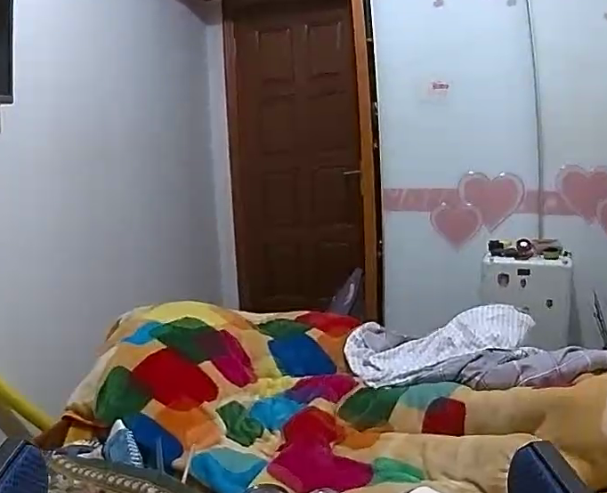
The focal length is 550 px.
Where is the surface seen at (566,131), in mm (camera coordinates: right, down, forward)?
(1133, -512, 2150)

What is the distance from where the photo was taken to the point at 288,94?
123.83 inches

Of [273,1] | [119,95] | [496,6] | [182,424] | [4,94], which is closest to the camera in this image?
[182,424]

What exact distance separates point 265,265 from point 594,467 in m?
2.713

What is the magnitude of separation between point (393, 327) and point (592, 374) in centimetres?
155.3

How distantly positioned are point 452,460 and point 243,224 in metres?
2.619

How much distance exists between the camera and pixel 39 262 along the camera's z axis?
1.840 m

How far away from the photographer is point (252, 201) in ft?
10.849

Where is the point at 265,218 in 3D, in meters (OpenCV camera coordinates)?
(-0.226, -0.169, 3.297)

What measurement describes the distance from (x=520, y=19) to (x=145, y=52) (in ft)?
5.829

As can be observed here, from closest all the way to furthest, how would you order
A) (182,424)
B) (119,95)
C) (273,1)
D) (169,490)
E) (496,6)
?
(169,490)
(182,424)
(496,6)
(119,95)
(273,1)

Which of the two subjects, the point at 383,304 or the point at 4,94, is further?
the point at 383,304

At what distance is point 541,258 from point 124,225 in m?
1.777

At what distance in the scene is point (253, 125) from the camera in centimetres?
323.3

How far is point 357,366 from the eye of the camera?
50.57 inches

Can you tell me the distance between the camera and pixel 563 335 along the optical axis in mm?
1921

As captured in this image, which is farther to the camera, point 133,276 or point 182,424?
point 133,276

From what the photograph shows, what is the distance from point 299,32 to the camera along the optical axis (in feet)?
10.085

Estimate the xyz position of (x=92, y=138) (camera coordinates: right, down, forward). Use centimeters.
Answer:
(-87.7, -46.6, 216.4)

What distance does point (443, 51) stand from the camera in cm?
227.3

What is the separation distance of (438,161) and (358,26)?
0.699 metres

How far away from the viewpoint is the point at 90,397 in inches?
43.60

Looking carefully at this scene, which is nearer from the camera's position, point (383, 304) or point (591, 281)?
point (591, 281)
